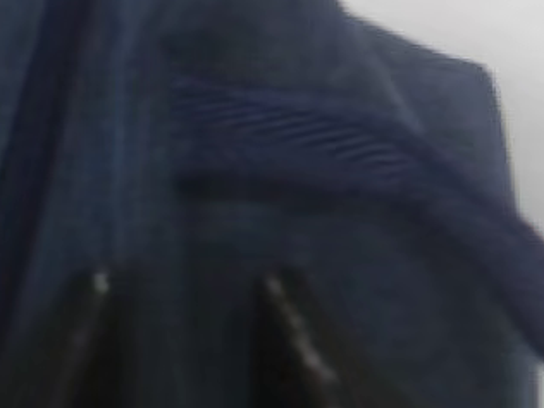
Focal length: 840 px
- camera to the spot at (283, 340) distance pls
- It's about 101mm away.
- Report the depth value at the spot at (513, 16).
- 266mm, roughly.
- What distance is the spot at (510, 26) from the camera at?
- Close to 266mm.
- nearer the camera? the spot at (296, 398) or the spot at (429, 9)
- The spot at (296, 398) is closer to the camera.
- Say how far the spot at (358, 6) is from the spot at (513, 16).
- It comes to 52mm.
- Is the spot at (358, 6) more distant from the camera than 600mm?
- no
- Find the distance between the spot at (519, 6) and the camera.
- About 265mm from the camera.
